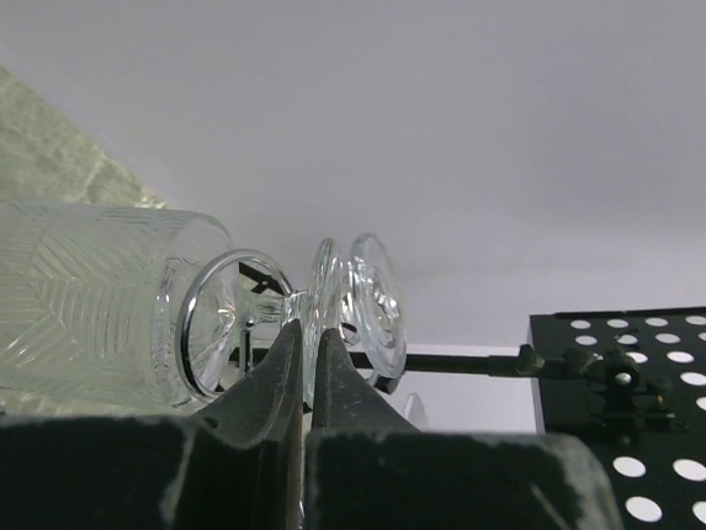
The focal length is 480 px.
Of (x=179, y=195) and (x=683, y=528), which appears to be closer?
(x=683, y=528)

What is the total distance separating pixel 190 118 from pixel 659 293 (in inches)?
28.72

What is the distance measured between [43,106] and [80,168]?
2.53 inches

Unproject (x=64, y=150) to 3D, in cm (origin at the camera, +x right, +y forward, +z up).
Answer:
(-28.1, 45.9, 11.1)

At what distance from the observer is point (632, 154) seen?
0.487 m

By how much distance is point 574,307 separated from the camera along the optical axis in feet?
2.770

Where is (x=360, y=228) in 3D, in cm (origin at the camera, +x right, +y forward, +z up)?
(1.0, 66.1, 4.9)

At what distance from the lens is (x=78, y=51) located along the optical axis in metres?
0.398

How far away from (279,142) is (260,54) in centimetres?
11.6

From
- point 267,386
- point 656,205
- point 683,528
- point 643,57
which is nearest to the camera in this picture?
point 267,386

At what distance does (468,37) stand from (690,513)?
0.386 metres

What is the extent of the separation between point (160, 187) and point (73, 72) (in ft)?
0.597

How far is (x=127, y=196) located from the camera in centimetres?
54.0

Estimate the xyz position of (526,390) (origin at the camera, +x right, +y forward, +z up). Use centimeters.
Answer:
(37.5, 104.6, -27.1)

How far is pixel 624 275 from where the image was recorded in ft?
2.366

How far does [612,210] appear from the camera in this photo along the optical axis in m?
0.579

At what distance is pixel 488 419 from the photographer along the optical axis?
1.041 meters

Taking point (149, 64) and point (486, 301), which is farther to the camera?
point (486, 301)

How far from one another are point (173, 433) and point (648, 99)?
0.494m

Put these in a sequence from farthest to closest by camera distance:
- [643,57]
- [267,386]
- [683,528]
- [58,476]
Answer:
[643,57], [683,528], [267,386], [58,476]

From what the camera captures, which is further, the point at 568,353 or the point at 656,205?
the point at 656,205

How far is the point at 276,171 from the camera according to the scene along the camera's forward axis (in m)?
0.549

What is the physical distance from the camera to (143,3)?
35.5 cm
